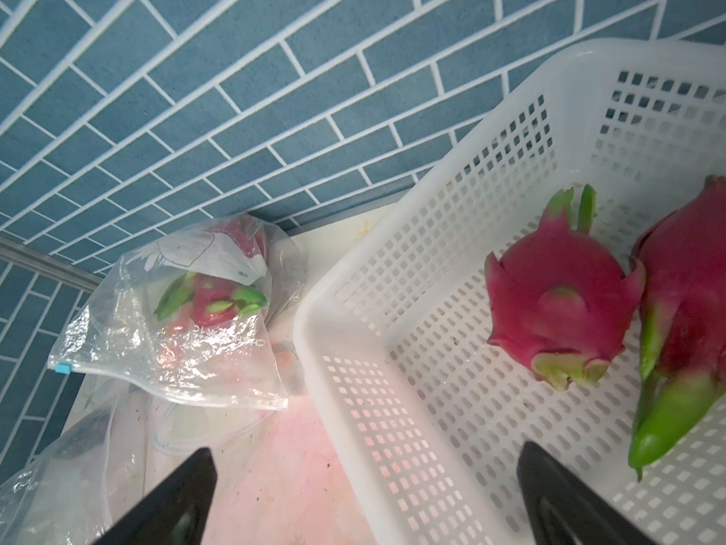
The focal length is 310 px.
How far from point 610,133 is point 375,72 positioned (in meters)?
0.231

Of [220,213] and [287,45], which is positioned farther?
[220,213]

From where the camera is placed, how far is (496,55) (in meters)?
0.303

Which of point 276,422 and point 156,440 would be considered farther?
point 156,440

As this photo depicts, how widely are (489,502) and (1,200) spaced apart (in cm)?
79.2

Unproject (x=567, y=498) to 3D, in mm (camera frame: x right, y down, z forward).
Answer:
(47, 48, 69)

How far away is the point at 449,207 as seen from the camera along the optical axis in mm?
298

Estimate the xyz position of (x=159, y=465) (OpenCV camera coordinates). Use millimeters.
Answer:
(-292, 258, 425)

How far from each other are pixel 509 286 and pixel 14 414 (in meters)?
0.897

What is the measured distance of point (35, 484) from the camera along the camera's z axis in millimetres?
535

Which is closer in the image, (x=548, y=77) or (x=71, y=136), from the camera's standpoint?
(x=548, y=77)

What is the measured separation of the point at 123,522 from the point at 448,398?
0.895ft

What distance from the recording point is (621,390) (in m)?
0.235

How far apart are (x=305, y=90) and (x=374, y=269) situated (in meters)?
0.209

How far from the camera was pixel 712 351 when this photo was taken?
0.575ft

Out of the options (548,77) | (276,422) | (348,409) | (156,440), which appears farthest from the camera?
(156,440)

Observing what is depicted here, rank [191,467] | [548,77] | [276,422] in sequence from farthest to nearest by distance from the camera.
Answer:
[276,422]
[548,77]
[191,467]

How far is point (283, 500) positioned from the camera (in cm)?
32.2

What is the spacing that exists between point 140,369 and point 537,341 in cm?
37.3

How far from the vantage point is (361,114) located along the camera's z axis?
1.218ft

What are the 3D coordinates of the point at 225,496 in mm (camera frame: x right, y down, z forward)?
(-165, 250, 356)

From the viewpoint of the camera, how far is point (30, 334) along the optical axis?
615mm

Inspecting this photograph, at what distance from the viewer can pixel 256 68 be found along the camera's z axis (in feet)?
1.087
